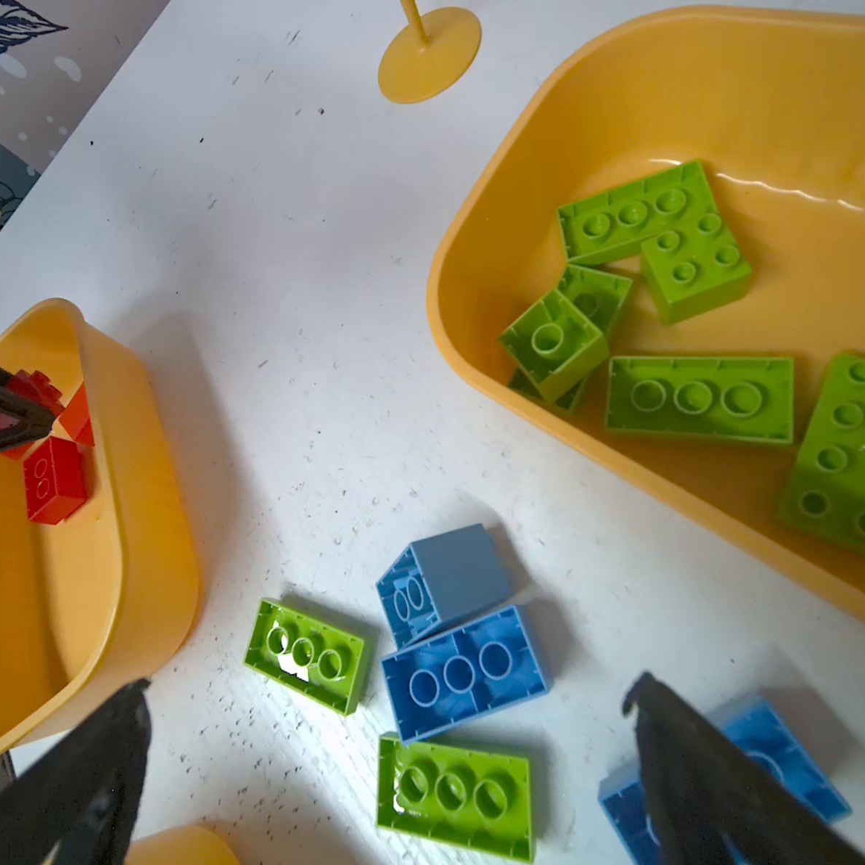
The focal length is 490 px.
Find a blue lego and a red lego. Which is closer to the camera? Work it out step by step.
Blue lego: pixel (471, 669), depth ≈ 20.5 cm
Red lego: pixel (54, 485), depth ≈ 33.0 cm
Compare the depths: 20.5 < 33.0
Answer: blue lego
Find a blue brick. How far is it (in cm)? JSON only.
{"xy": [756, 730], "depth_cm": 15.8}
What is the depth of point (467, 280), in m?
0.220
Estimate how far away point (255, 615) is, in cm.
26.7
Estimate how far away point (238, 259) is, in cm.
35.8
